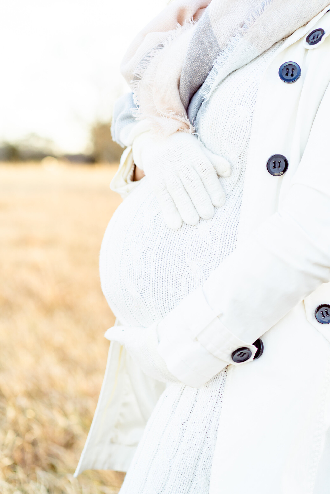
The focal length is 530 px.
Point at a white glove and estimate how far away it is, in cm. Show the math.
Position in the image: (182, 175)
Edges: (145, 132), (212, 215)
Size in the image = √((212 - 145)² + (215 - 132)²) = 107 px
Real size ≈ 14.5 cm
Distance from the camera = focal length × real size / size in the image = 530 × 14.5 / 107 = 71.8 cm
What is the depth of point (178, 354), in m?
0.661
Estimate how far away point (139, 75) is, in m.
0.786
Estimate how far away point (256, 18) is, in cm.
68.8
